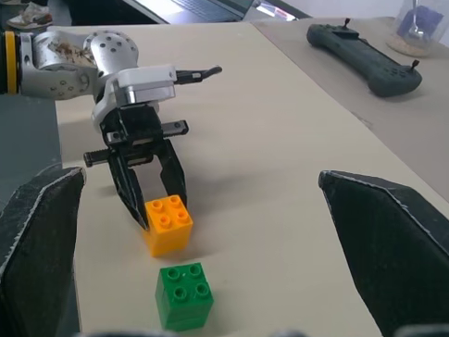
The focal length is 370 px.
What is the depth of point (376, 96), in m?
0.556
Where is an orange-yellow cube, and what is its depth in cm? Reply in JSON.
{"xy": [167, 225], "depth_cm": 28.1}
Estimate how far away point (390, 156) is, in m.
0.437
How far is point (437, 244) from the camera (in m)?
0.063
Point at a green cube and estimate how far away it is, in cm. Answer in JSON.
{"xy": [183, 295], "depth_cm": 23.5}
